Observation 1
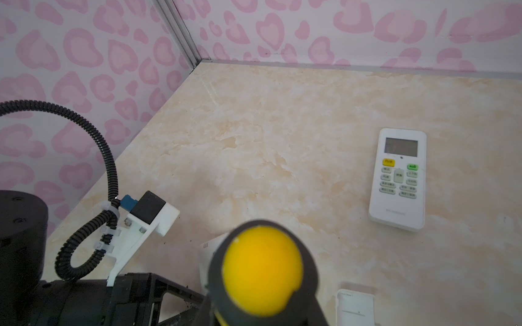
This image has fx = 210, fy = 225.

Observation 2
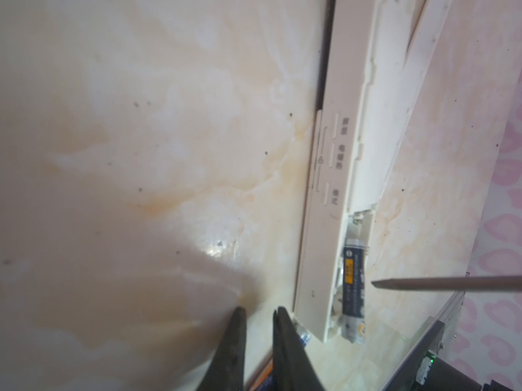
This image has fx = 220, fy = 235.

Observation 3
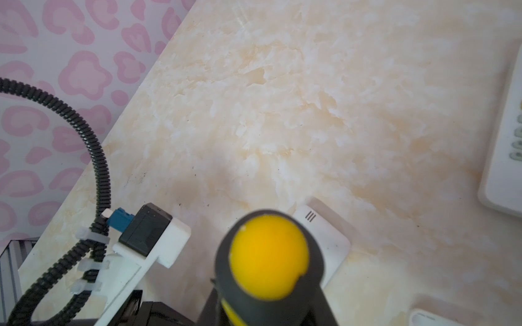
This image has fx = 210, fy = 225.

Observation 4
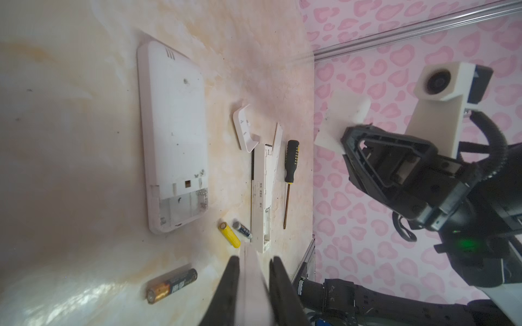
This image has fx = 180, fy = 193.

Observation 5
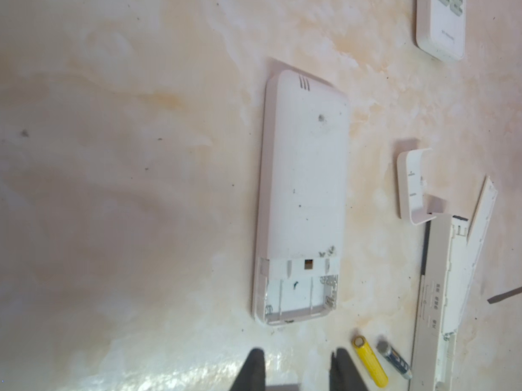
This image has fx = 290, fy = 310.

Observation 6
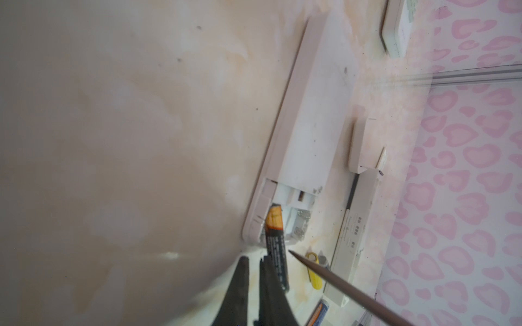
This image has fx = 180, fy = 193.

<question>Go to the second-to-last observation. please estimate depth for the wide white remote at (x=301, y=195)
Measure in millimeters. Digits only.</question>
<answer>149</answer>
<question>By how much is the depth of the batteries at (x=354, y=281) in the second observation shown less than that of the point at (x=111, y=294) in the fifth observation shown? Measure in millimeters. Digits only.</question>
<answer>23</answer>
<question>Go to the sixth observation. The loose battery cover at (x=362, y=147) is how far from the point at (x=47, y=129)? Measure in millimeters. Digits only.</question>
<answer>208</answer>
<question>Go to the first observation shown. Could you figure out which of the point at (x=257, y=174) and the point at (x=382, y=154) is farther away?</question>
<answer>point at (x=257, y=174)</answer>
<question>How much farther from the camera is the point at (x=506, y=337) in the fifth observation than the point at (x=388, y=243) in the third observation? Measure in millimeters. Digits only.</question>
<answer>149</answer>
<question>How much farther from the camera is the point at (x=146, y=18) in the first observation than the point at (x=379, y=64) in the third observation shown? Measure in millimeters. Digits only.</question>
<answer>312</answer>
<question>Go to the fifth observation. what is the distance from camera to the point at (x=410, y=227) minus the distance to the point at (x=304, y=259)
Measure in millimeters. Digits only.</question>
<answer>68</answer>
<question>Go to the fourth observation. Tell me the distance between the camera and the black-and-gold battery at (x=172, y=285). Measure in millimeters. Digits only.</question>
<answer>144</answer>
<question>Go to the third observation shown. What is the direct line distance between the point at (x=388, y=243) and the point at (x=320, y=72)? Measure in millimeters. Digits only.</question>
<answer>186</answer>
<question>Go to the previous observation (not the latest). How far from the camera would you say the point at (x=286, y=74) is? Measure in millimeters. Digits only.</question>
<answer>150</answer>
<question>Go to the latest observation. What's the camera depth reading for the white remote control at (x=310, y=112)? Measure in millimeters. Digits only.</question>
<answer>98</answer>
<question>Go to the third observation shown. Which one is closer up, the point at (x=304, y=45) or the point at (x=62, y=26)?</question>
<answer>point at (x=304, y=45)</answer>
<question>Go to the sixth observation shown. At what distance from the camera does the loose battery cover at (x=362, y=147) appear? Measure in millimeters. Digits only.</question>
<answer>180</answer>
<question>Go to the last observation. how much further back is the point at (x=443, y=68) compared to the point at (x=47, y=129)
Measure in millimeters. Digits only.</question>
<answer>547</answer>
